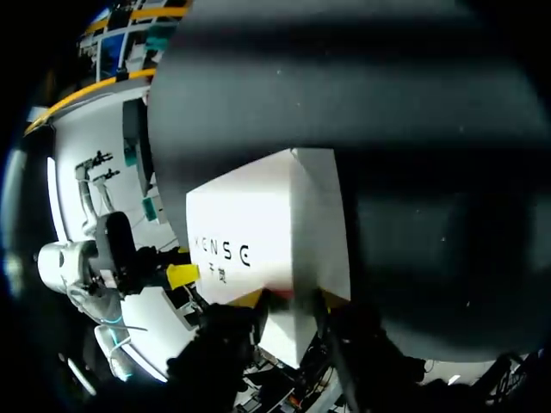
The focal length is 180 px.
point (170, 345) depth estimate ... 224.6 centimeters.
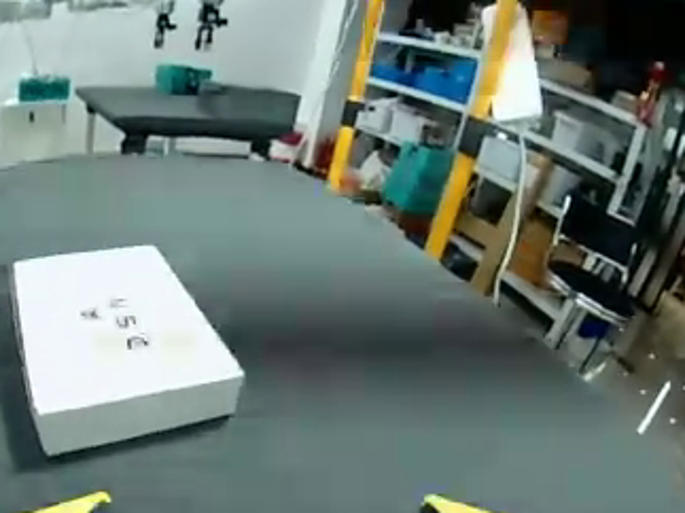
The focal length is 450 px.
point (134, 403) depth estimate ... 24.0 centimeters.
